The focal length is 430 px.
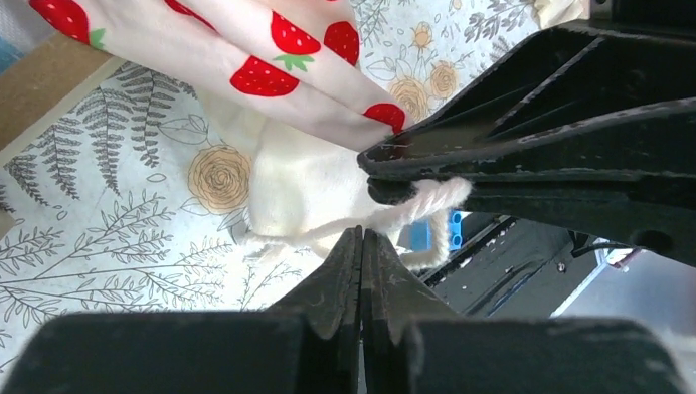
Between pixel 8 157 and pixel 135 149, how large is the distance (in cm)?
12.1

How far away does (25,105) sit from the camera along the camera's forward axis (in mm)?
110

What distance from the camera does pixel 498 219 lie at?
0.391m

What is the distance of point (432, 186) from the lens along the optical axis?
4.79 inches

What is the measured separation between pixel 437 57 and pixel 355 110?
23.4 centimetres

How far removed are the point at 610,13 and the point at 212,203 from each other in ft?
0.704

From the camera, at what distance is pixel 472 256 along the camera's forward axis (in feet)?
1.226

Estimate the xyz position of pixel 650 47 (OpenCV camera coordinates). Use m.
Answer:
(0.078, -0.038, 0.104)

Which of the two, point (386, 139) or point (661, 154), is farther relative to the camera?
point (386, 139)

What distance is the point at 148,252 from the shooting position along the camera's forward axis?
241 millimetres

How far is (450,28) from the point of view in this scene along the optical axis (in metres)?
0.338

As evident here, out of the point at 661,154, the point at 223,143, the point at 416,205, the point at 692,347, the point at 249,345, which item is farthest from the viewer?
the point at 692,347

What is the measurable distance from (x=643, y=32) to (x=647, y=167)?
0.046 metres

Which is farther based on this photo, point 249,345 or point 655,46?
point 655,46

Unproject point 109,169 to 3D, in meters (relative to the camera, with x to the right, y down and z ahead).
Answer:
(-0.122, -0.014, 0.228)

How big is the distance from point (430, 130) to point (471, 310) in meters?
0.287

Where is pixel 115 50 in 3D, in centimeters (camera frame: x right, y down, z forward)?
(-5.9, -3.7, 11.1)

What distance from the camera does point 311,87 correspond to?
11.7 cm

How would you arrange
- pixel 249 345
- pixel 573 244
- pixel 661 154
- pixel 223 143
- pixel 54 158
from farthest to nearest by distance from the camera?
pixel 573 244, pixel 223 143, pixel 54 158, pixel 661 154, pixel 249 345

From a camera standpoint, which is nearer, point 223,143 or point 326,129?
point 326,129

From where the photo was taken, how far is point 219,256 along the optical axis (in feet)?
0.859

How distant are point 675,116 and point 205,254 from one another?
0.235 metres

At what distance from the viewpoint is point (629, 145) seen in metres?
0.091
